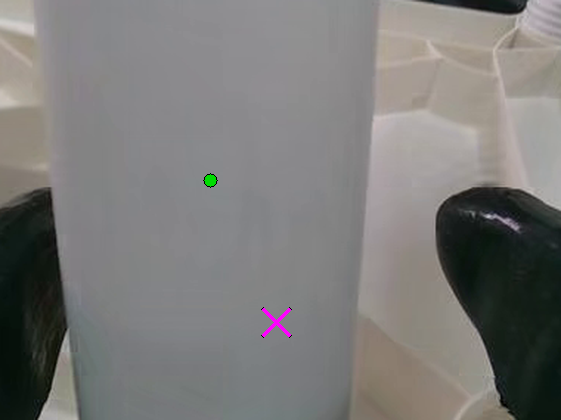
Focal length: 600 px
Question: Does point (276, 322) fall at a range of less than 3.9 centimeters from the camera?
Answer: No

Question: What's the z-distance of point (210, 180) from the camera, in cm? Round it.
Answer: 6 centimeters

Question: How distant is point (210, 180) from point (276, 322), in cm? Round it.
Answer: 2 centimeters

